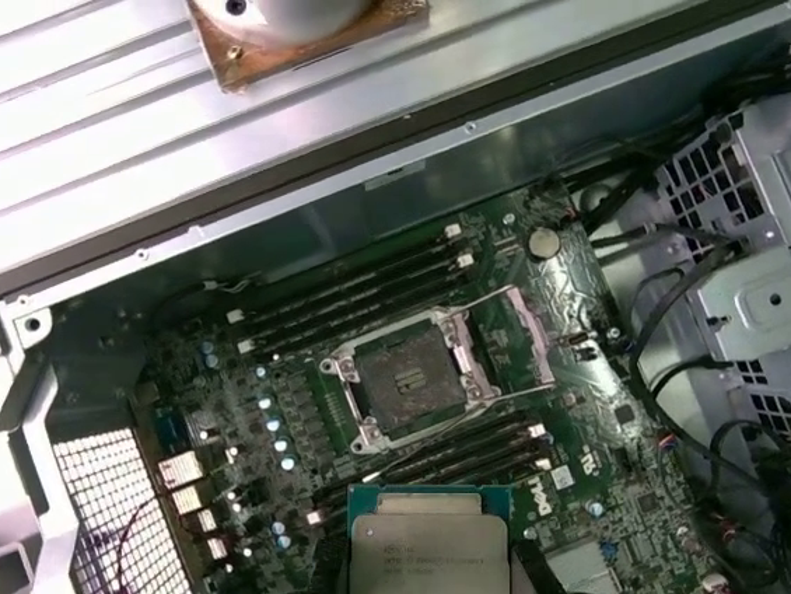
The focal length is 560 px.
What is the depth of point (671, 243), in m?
0.38
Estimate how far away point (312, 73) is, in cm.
39.3
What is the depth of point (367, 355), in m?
0.36
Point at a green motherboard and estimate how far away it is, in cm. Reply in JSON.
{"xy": [452, 353], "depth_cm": 35.6}
